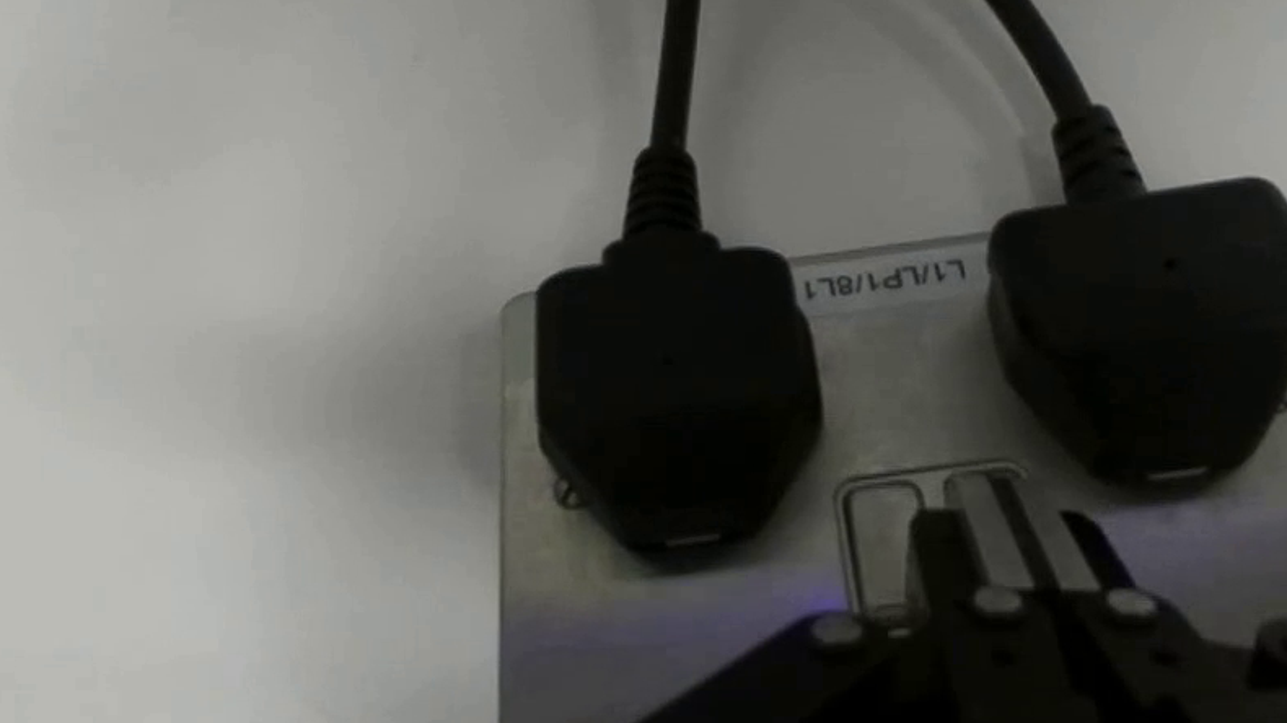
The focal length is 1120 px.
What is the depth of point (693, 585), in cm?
18.3
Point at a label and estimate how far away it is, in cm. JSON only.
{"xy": [865, 280], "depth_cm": 21.1}
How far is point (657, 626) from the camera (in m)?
0.180
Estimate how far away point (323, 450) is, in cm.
20.3
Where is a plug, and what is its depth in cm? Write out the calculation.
Pixel: (676, 362)
Endpoints: (564, 478), (783, 259)
Span in the image = √((783 − 564)² + (478 − 259)²) = 310 px
Real span ≈ 5.1 cm
Depth = focal length × real span / span in the image = 1120 × 5.1 / 310 = 18.4 cm
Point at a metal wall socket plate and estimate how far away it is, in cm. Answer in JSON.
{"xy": [1278, 544], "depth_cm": 18.0}
